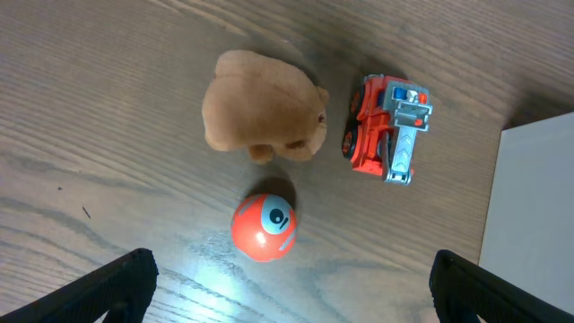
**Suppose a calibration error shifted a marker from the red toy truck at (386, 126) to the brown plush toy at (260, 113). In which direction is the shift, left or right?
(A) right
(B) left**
(B)

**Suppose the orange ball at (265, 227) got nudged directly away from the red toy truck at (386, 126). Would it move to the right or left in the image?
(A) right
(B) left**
(B)

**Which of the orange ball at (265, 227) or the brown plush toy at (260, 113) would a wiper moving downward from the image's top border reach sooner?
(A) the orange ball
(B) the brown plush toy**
(B)

